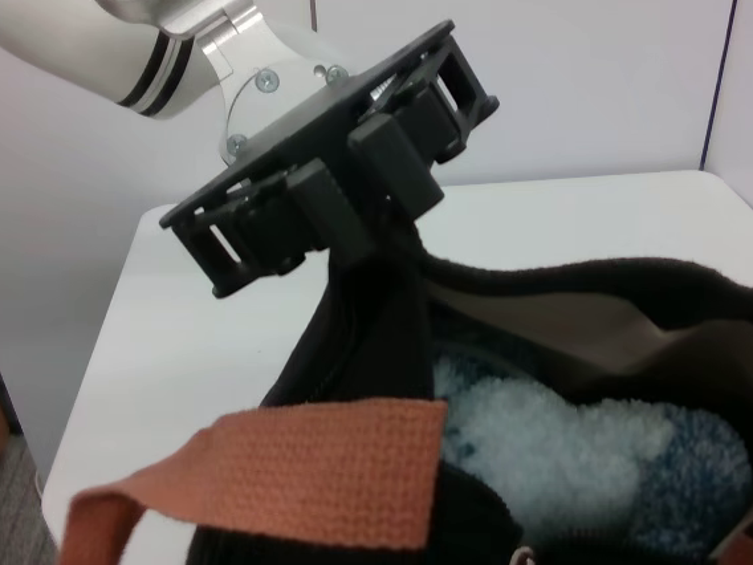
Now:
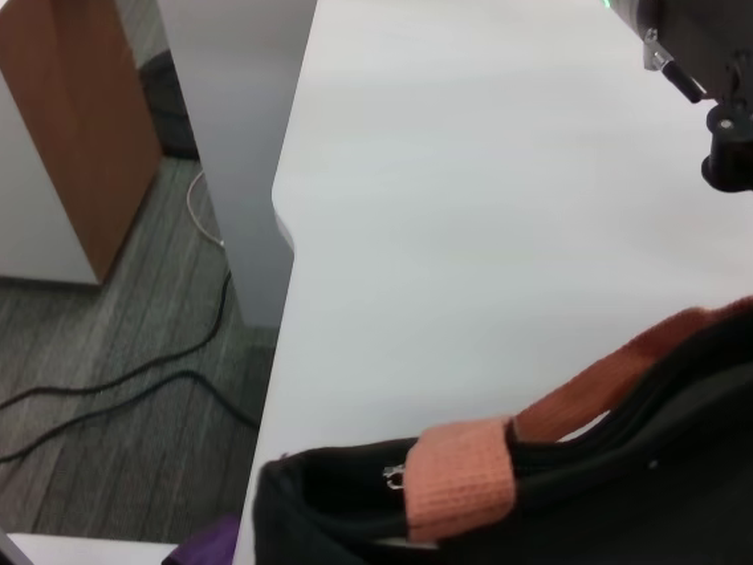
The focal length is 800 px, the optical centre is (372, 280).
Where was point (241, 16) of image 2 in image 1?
[59, 298]
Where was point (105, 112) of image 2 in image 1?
out of view
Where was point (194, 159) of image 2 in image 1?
hidden
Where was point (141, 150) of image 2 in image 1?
out of view
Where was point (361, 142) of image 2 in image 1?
[147, 426]
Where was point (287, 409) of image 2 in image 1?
out of view
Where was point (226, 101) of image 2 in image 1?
[49, 380]
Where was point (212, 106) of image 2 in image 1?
[36, 387]
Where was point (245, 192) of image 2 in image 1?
hidden
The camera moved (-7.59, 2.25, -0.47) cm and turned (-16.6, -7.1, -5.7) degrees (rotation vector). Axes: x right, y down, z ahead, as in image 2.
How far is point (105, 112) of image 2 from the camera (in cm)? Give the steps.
In image 1: out of view, so can't triangulate
Depth ≈ 148.9 cm
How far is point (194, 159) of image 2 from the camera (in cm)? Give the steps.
In image 1: hidden, so can't triangulate
Depth ≈ 181.0 cm
